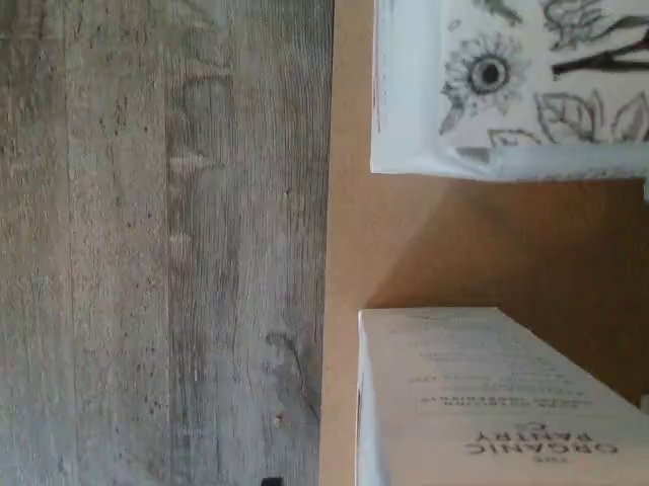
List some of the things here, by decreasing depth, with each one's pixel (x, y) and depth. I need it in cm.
- white cardboard box: [452, 397]; 15.8 cm
- white floral packet: [512, 73]; 9.9 cm

